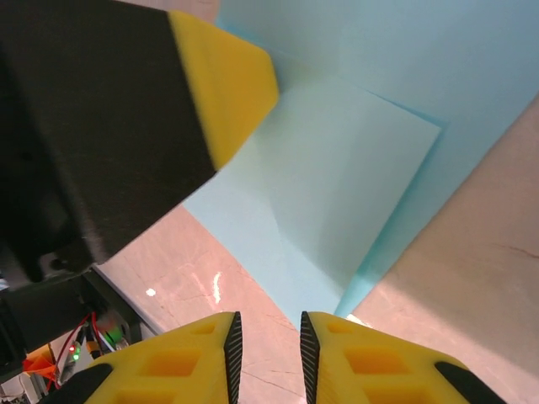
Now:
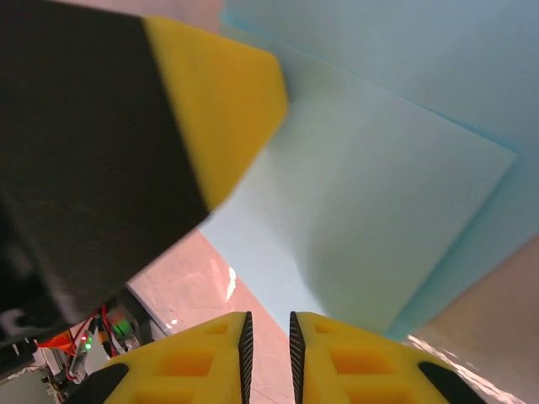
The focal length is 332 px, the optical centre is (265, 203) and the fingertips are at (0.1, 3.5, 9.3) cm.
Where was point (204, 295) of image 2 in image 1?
[195, 285]
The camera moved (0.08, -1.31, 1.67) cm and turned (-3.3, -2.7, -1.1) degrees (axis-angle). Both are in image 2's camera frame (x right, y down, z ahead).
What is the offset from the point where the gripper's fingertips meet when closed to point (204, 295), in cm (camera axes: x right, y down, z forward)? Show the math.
Match in image 1: (195, 285)
Lens distortion: small
Corrected for the turn = (195, 285) rotated by (3.3, 2.7, 1.1) degrees = (211, 263)
Parallax in y = 263 − 295 = -32 px
Pixels from centre = 263 − 203 = 60 px
Depth = (focal length × move down − pixels from centre × move ahead) / parallax = (332 × (-1.31) − 60 × 1.67) / (-32) = (-434.92 − 100.2) / (-32) = -535.12 / (-32) = 16.7 cm
Right of the camera = (x − centre x) × depth / focal length = (204 − 265) × 16.7 / 332 = -3.1 cm
Down from the camera = (y − centre y) × depth / focal length = (295 − 203) × 16.7 / 332 = 4.6 cm
Offset = (right, down, depth) − fingertips = (-3.1, 4.6, 16.7) − (0.1, 3.5, 9.3) = (-3.2, 1.1, 7.4) cm
If I closed now, would that point be between the fingertips? no
